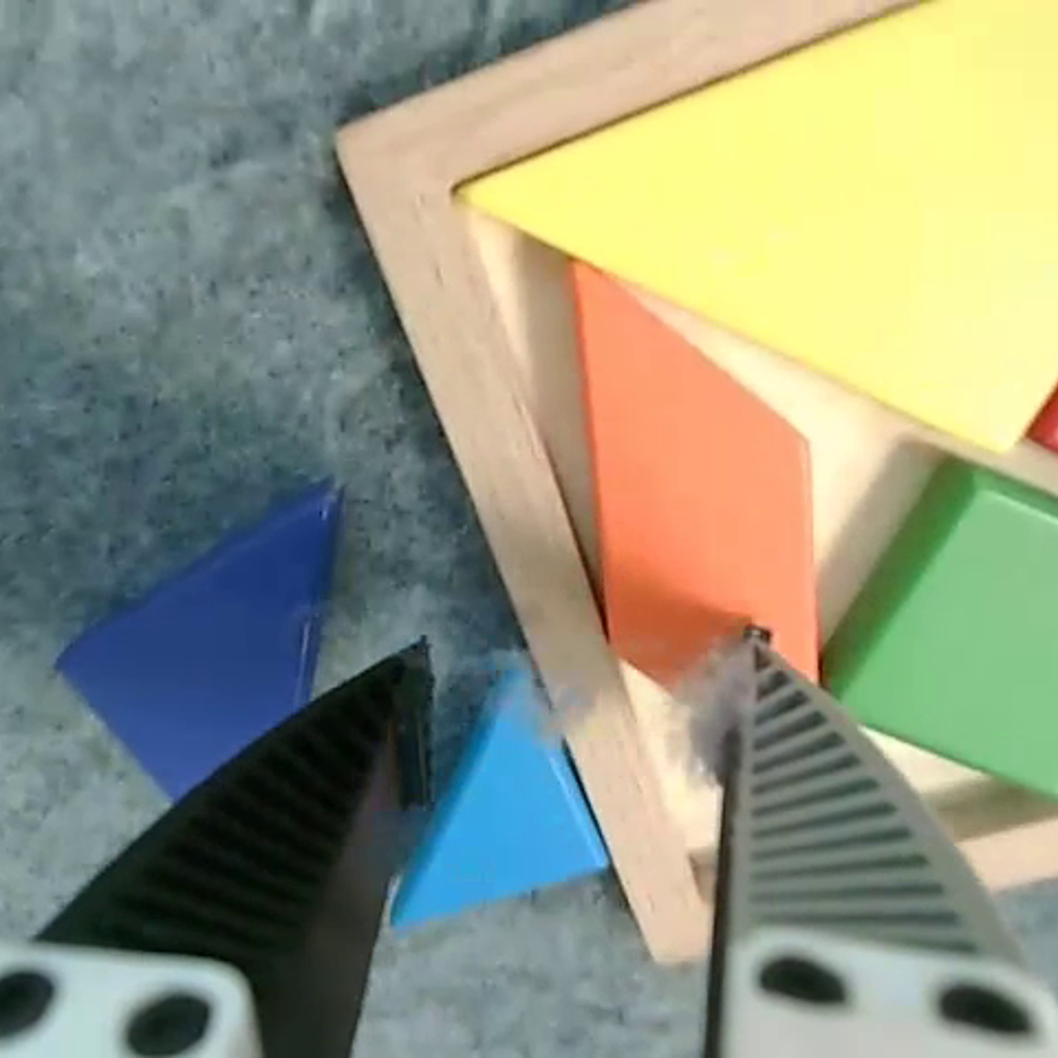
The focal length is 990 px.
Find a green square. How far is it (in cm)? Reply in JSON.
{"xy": [1001, 640], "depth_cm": 12.1}
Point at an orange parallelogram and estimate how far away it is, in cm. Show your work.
Position in the image: (697, 463)
Edge pixels: (595, 480), (807, 459)
Size in pixels = √((807 − 595)² + (480 − 459)²) = 213 px
Real size ≈ 2.5 cm
Depth = focal length × real size ÷ size in pixels = 990 × 2.5 ÷ 213 = 11.6 cm
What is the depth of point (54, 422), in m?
0.130
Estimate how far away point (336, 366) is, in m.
0.125
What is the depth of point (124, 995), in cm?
7.2
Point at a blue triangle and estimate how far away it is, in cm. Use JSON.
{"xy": [188, 673], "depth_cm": 13.2}
